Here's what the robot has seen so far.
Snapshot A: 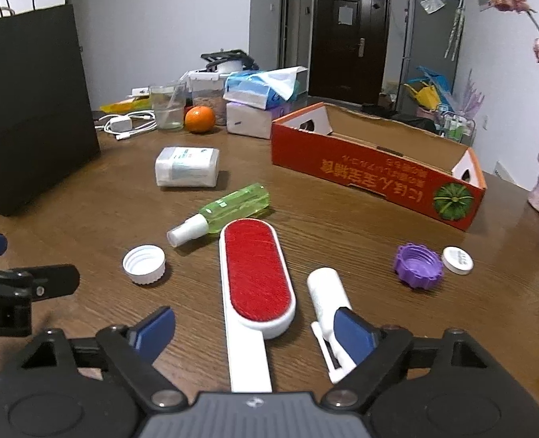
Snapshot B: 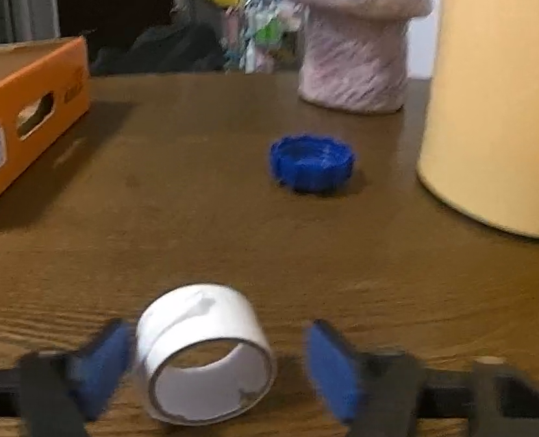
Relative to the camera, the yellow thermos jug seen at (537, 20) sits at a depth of 0.21m.
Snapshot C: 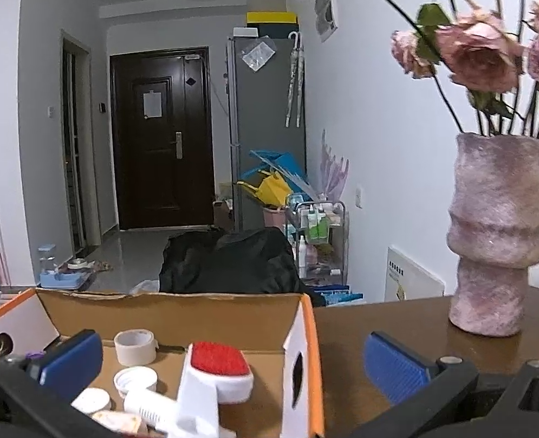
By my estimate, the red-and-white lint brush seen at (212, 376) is 0.28m from the camera.
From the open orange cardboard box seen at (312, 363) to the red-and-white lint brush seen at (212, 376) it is 0.07m.
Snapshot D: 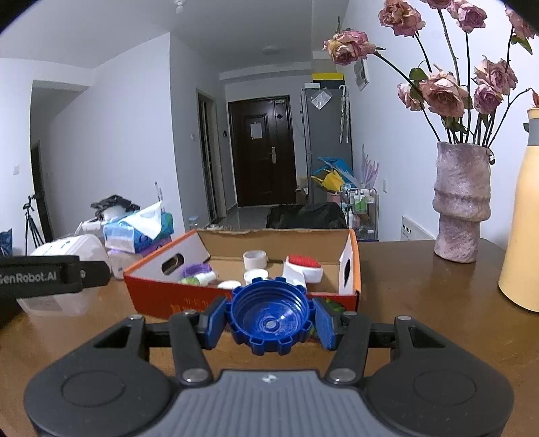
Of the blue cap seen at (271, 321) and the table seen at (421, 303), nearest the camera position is the blue cap.
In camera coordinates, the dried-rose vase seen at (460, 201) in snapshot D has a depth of 0.37m.
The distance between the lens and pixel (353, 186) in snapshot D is 2.17m.
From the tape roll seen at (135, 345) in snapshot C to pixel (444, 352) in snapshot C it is 0.35m.
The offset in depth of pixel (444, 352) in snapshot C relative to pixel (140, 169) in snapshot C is -4.15m.
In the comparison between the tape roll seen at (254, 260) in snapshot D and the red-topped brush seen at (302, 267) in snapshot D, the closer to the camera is the red-topped brush.
